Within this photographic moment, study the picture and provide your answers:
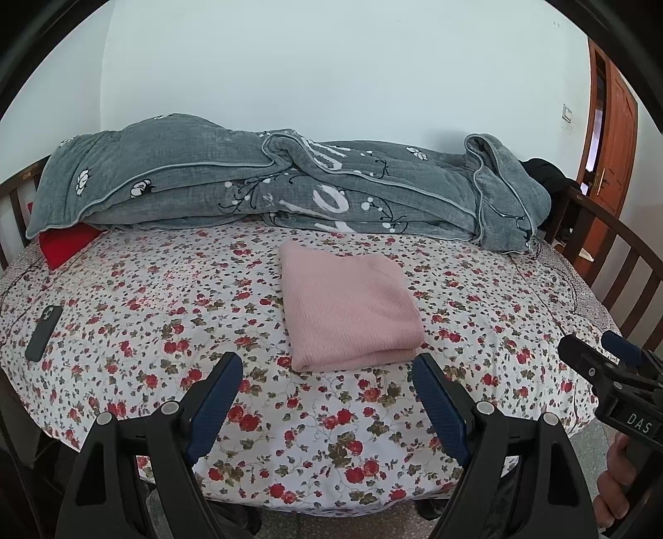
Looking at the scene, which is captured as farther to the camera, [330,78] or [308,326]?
[330,78]

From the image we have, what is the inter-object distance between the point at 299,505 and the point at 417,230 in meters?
0.679

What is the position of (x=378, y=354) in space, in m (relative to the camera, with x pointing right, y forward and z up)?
(0.066, 0.319, -0.086)

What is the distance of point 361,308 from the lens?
35.0cm

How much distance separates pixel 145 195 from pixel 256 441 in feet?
2.070

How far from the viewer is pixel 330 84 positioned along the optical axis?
69.3cm

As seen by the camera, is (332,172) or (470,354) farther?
(332,172)

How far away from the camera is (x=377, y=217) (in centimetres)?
65.1

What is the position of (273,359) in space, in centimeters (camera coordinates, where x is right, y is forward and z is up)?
(-7.2, 32.8, -9.5)

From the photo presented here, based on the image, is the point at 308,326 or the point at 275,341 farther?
the point at 275,341

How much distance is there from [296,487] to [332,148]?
0.830 m

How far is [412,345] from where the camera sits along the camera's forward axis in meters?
0.315

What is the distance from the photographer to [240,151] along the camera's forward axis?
1.921 ft

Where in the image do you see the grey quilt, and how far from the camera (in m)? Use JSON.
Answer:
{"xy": [265, 186], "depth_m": 0.586}

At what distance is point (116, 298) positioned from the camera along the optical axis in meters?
0.384

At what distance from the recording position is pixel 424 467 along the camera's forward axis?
248 mm

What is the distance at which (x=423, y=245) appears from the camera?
0.642 metres

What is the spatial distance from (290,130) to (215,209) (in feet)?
1.088
